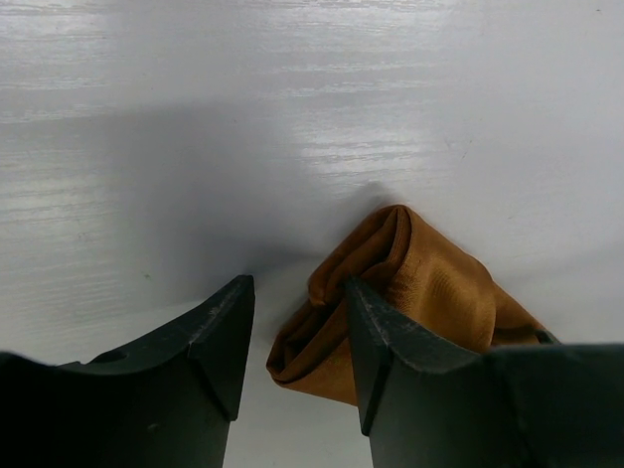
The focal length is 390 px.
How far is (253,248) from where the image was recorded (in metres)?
0.140

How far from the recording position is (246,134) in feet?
0.388

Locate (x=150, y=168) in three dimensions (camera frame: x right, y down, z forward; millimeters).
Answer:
(-47, -19, 114)

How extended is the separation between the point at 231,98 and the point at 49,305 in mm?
90

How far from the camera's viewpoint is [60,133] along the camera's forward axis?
10.2 centimetres

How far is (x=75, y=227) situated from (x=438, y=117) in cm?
12.4

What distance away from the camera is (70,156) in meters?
0.106

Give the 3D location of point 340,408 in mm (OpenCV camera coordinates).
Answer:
(16, 96, 212)

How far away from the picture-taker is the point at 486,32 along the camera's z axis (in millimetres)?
125

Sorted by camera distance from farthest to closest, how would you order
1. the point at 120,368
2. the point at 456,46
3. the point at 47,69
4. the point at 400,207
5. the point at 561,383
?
1. the point at 400,207
2. the point at 456,46
3. the point at 47,69
4. the point at 120,368
5. the point at 561,383

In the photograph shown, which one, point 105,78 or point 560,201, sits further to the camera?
point 560,201

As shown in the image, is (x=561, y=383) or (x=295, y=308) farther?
(x=295, y=308)

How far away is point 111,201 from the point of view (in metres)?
0.116

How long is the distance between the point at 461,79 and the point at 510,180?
5.4 centimetres

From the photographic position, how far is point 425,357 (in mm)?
71

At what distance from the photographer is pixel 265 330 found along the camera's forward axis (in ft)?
0.535

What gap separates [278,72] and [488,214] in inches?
4.38

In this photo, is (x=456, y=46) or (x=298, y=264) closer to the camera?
(x=456, y=46)

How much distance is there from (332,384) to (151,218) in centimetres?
9.4

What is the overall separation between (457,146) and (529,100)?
32 millimetres

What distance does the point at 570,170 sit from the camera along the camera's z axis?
0.172m

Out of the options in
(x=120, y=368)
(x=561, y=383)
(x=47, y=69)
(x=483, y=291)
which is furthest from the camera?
(x=483, y=291)

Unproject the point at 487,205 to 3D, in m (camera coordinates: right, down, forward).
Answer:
(0.076, -0.012, 0.167)
